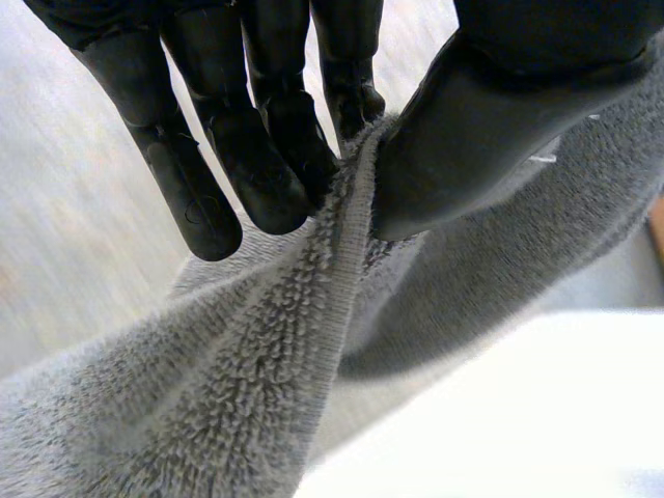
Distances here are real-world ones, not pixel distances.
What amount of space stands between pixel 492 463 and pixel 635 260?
967 mm

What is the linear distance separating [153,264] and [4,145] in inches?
8.61

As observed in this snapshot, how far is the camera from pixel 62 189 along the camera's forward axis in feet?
1.674

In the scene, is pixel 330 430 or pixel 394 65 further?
pixel 394 65

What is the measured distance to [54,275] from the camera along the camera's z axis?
49.6 cm

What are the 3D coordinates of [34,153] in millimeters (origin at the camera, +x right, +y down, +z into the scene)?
(-370, -123, 500)

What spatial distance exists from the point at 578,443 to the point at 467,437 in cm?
13.4

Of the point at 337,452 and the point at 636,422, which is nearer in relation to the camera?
the point at 636,422

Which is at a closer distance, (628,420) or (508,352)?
(628,420)

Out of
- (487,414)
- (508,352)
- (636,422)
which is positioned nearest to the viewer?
(636,422)

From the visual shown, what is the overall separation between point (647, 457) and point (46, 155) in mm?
770

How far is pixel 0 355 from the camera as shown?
46.1 centimetres

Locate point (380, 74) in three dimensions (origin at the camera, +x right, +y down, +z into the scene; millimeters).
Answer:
(92, -349, 793)

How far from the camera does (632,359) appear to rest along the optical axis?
59.9 cm

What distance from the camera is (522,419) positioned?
55.6 cm

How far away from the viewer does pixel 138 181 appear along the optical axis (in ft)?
1.815

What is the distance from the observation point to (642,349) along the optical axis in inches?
24.22

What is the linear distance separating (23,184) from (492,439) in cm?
67.5

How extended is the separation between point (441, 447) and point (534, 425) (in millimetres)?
126

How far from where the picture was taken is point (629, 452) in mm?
440

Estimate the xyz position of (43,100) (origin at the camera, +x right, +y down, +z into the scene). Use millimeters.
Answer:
(-366, -193, 510)

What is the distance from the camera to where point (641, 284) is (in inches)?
45.57

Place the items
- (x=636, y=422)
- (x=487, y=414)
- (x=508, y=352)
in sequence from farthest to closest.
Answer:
1. (x=508, y=352)
2. (x=487, y=414)
3. (x=636, y=422)
